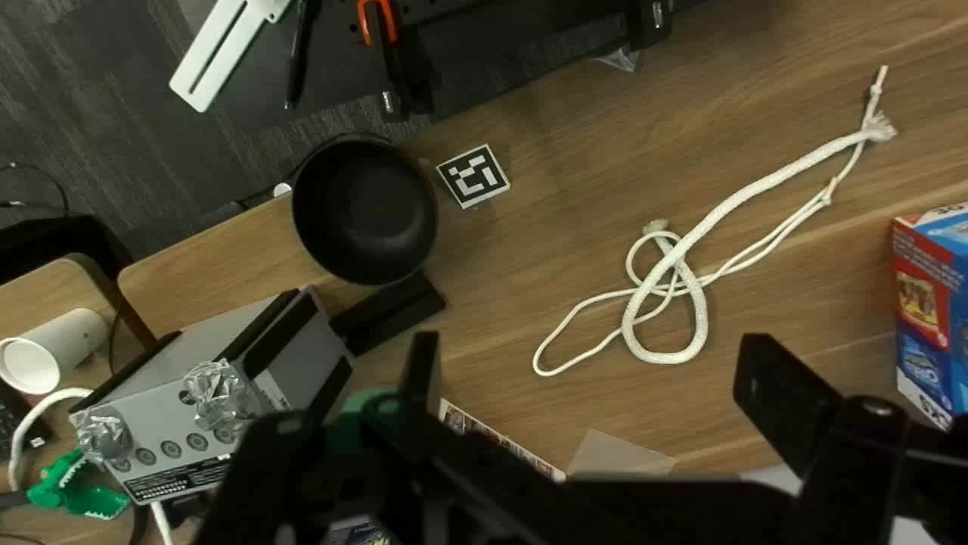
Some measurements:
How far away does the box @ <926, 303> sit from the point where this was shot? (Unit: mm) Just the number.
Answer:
600
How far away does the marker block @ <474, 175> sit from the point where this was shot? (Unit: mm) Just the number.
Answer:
651
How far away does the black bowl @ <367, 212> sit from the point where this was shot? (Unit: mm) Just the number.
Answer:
700
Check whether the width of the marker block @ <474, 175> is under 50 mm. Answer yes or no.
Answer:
no
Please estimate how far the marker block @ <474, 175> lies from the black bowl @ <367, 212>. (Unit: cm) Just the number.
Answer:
14.9
